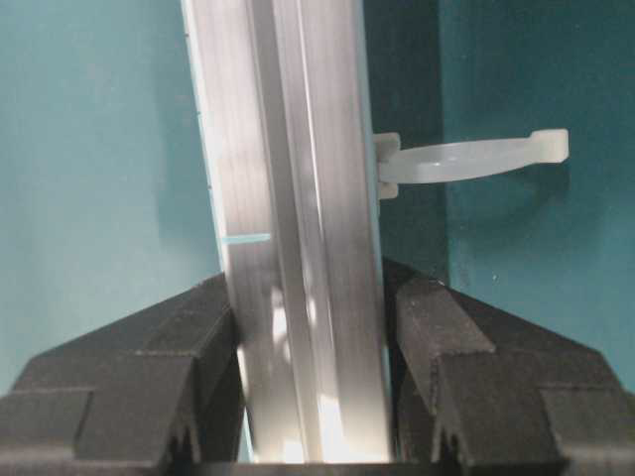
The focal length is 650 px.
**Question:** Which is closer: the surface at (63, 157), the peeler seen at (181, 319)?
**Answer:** not in view

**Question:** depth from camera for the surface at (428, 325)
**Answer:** 4.1 inches

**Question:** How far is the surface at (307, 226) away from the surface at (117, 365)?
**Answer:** 1.8 inches

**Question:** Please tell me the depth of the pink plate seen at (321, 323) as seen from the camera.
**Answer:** not in the image

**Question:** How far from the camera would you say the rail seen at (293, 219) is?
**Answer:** 4.7 inches

